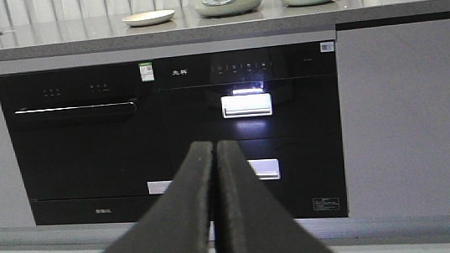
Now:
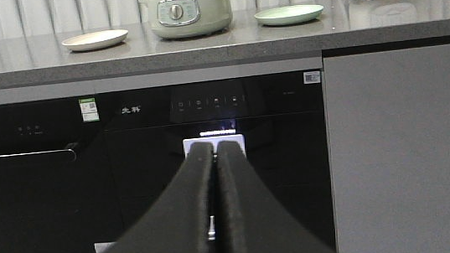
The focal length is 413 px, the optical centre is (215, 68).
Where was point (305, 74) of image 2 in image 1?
[321, 44]
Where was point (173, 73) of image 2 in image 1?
[215, 42]
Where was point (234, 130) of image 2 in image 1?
[262, 89]
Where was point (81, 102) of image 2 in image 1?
[140, 65]
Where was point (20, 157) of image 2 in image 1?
[91, 109]
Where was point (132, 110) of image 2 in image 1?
[181, 72]
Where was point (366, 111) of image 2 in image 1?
[371, 75]
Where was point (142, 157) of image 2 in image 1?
[188, 111]
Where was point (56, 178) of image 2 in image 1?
[118, 127]
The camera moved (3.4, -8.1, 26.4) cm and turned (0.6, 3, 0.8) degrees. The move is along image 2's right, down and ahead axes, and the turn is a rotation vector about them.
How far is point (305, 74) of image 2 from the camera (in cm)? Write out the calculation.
In image 1: (321, 44)
Lens distortion: small
Without the rotation = (321, 44) rotated by (-0.6, -3, -0.8) degrees = (298, 47)
Shift in y = 47 - 74 = -27 px
Pixels from centre = 47 - 68 = -21 px
Depth = (focal length × move down - pixels from centre × move ahead) / shift = (413 × (-8.1) - (-21) × 26.4) / (-27) = (-3345.3 - (-554.4)) / (-27) = -2790.9 / (-27) = 103.4 cm
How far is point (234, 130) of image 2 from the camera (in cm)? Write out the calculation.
In image 1: (262, 89)
Lens distortion: small
Without the rotation = (262, 89) rotated by (-0.6, -3, -0.8) degrees = (241, 93)
Shift in y = 93 - 130 = -37 px
Pixels from centre = 93 - 68 = 25 px
Depth = (focal length × move down - pixels from centre × move ahead) / shift = (413 × (-8.1) - 25 × 26.4) / (-37) = (-3345.3 - 660) / (-37) = -4005.3 / (-37) = 108.3 cm
